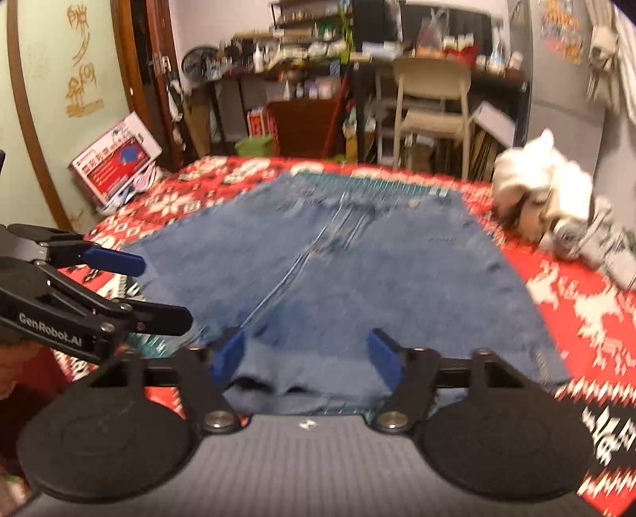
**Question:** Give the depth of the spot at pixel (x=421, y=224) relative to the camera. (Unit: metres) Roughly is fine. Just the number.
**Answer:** 0.37

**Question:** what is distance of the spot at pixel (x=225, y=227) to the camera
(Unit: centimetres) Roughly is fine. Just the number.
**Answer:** 41

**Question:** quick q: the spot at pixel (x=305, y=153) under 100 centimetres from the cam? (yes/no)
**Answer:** no

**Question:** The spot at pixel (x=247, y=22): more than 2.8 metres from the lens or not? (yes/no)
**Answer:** no

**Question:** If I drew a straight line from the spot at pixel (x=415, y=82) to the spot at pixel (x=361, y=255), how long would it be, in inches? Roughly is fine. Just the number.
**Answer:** 44

